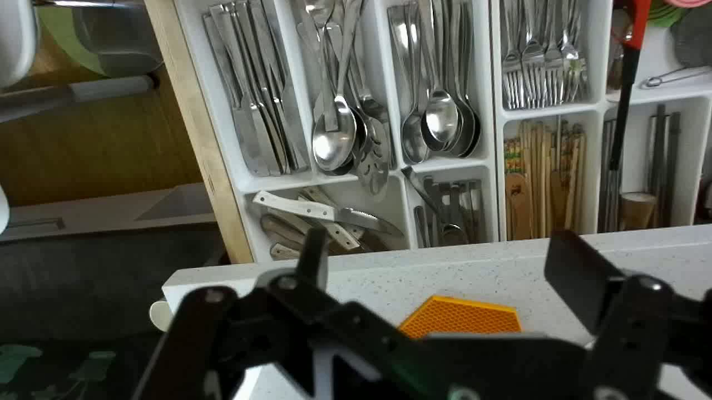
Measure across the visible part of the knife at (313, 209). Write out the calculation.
Physical size ≈ 21.1 cm
Edges: (254, 197), (395, 226)
Size in the image = sqrt((395 - 254)^2 + (226 - 197)^2) = 144 px
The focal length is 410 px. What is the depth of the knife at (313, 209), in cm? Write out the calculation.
Distance = focal length * physical size / size in the image = 410 * 21.1 / 144 = 60.1 cm
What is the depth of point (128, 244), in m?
1.008
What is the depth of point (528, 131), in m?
0.538
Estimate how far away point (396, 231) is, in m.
0.620
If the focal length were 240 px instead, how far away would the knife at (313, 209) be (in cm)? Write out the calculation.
Distance = focal length * physical size / size in the image = 240 * 21.1 / 144 = 35.2 cm
